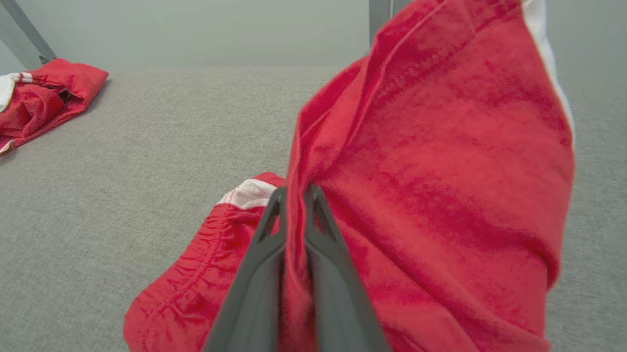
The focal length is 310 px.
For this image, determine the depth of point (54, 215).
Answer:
Estimated at 25.6 cm.
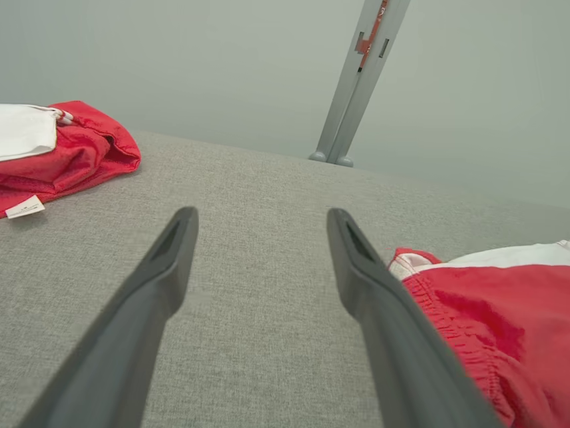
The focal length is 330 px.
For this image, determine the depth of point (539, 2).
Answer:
Estimated at 59.8 cm.
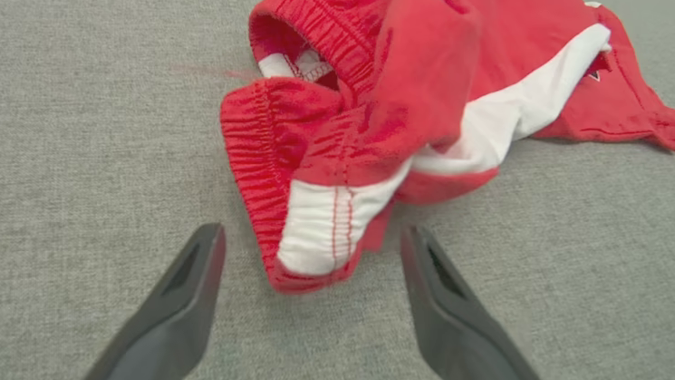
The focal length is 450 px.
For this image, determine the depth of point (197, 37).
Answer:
Estimated at 22.9 cm.
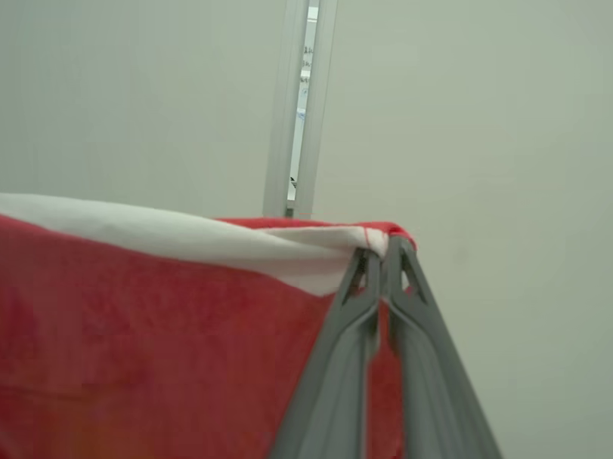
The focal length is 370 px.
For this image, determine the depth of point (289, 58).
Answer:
Estimated at 64.8 cm.
